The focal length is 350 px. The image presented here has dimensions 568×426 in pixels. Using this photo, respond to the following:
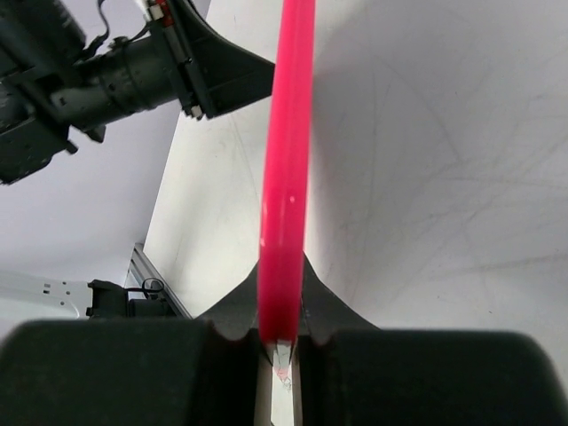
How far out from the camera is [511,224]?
0.744 ft

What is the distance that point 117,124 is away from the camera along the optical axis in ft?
2.546

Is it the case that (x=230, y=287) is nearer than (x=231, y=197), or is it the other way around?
(x=230, y=287)

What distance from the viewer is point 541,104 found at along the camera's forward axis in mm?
226

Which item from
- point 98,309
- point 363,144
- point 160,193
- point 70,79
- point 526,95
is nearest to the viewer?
point 526,95

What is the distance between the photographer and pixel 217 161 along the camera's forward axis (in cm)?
59.3

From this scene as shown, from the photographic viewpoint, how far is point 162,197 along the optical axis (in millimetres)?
795

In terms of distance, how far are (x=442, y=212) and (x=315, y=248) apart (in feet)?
0.460

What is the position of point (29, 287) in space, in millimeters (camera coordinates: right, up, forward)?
(-347, -96, 466)

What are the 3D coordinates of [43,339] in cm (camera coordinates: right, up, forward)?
(-2.3, -1.2, 3.2)

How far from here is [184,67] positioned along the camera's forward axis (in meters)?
0.285

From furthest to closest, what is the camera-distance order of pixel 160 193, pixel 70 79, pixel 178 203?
1. pixel 160 193
2. pixel 178 203
3. pixel 70 79

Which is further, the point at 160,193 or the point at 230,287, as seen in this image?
the point at 160,193

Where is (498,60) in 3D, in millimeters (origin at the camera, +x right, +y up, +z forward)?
(158, 116, 253)

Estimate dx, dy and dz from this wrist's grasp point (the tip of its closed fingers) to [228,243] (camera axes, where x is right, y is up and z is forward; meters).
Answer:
(-0.082, -0.021, 0.362)

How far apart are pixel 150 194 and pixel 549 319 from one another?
0.824 metres

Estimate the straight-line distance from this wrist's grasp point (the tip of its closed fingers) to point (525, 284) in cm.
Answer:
16.7

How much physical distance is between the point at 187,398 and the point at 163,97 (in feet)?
1.048

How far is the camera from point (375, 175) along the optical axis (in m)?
0.322

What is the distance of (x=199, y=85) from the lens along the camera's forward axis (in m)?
0.289

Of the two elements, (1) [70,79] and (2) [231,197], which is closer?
(1) [70,79]

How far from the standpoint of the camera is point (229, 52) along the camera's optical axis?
11.44 inches

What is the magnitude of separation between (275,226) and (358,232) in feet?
0.908

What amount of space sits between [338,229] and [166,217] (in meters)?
0.507

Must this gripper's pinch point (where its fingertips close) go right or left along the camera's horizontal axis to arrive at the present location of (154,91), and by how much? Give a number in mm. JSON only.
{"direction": "left", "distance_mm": 112}

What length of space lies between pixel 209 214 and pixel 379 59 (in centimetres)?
35.8

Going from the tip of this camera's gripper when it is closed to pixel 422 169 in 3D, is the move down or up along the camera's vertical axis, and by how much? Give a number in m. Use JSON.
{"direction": "up", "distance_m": 0.057}
